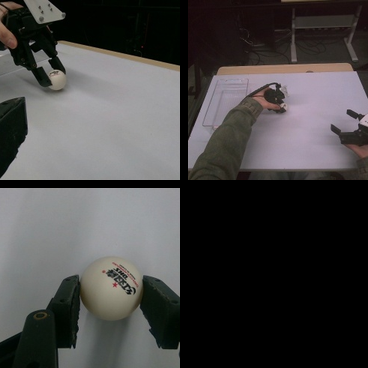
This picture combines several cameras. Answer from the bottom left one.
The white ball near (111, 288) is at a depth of 79mm.
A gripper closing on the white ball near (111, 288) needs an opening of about 34mm.
